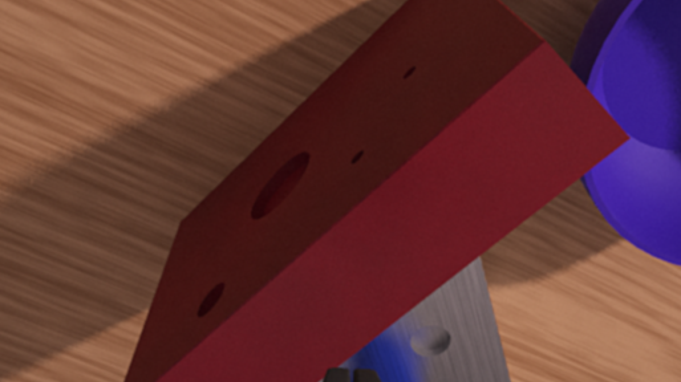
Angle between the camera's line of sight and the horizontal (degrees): 62
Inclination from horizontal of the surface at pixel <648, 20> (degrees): 0
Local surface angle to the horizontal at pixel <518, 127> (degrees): 0
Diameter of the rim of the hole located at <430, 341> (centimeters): 2
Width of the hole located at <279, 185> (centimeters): 3
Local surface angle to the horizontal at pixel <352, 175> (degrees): 90
